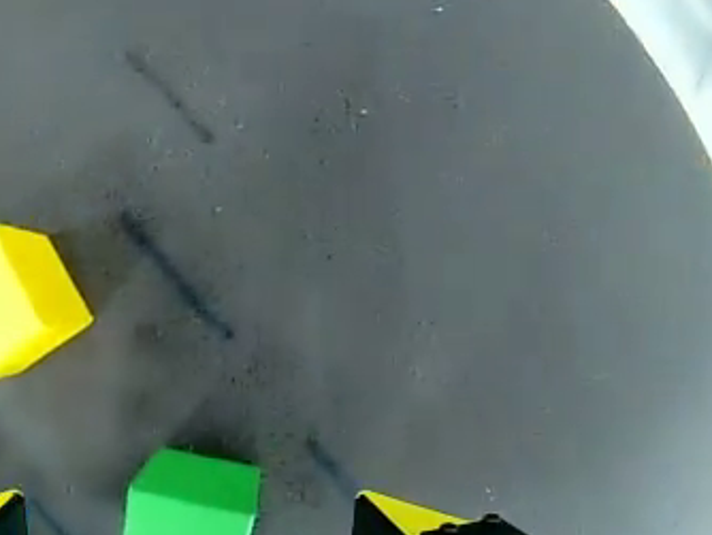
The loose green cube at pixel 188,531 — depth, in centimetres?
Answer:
8.2
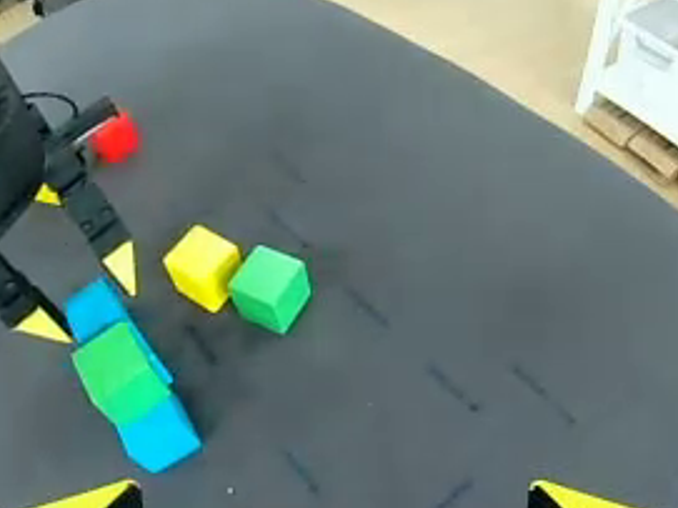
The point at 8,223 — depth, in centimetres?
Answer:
15.6
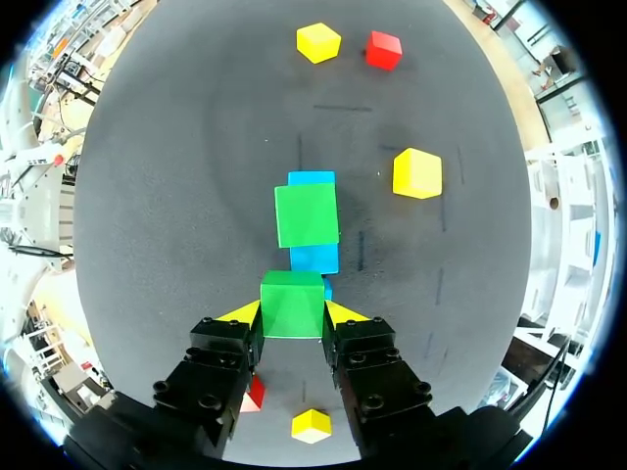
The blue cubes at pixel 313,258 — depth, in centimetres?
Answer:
12.8
